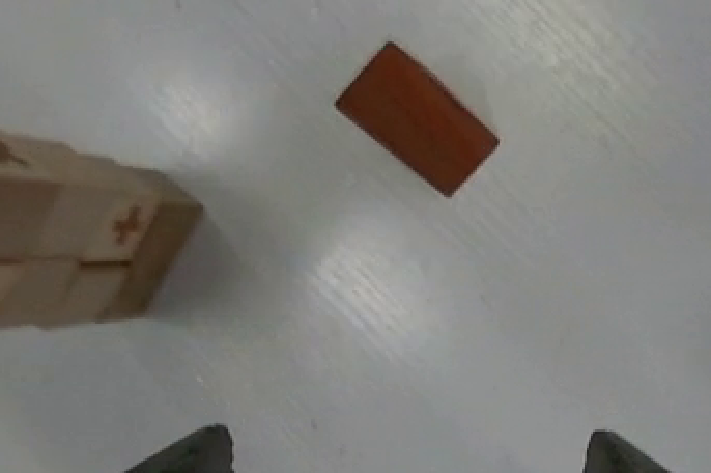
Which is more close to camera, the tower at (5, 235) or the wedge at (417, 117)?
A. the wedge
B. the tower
B

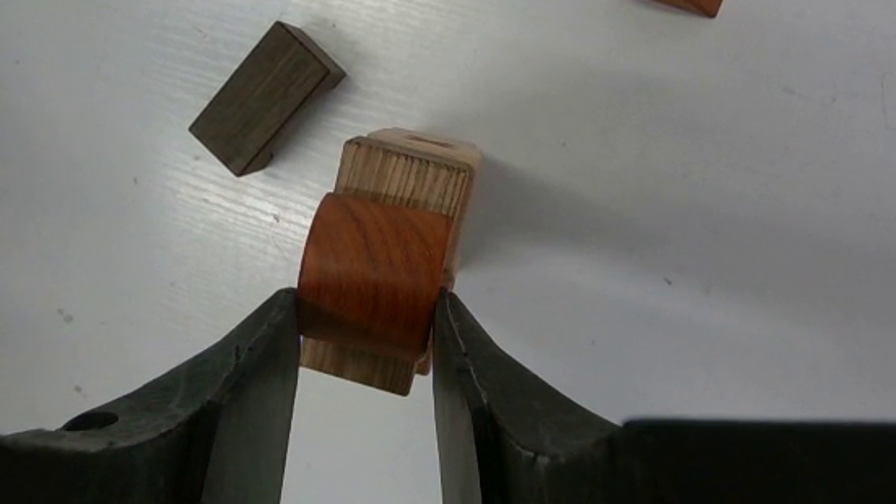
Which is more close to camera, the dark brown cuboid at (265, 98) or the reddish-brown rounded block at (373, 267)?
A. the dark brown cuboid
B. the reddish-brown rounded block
B

